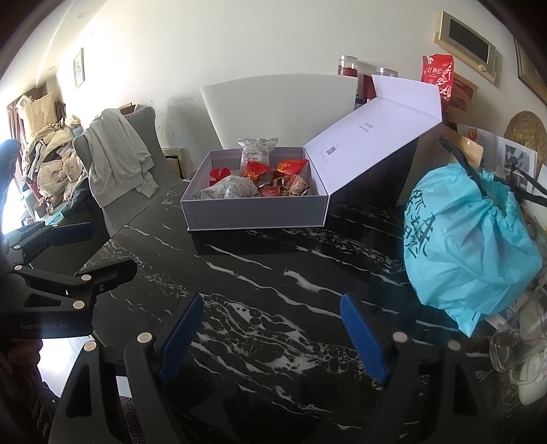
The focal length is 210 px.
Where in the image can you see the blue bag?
(468,245)

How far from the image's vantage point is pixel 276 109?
1.398 feet

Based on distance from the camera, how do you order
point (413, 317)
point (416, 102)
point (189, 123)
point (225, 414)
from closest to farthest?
point (225, 414), point (413, 317), point (416, 102), point (189, 123)

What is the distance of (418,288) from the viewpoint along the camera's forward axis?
0.216 meters

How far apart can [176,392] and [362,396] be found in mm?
186

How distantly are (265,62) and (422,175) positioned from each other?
24.36 inches

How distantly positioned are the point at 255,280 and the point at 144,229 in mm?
241

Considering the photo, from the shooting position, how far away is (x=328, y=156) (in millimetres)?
353

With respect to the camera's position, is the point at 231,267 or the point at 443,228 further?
the point at 231,267

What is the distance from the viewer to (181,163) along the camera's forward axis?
101.3 cm

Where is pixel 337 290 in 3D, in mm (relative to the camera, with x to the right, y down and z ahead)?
(81, 67, 247)

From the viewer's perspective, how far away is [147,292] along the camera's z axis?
242mm

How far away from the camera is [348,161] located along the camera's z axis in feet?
1.001

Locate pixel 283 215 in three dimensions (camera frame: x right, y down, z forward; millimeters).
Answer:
(18, -32, 318)

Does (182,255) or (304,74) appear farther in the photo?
(304,74)

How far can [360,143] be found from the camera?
307 mm

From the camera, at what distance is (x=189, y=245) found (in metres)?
0.309

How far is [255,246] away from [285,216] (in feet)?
0.216
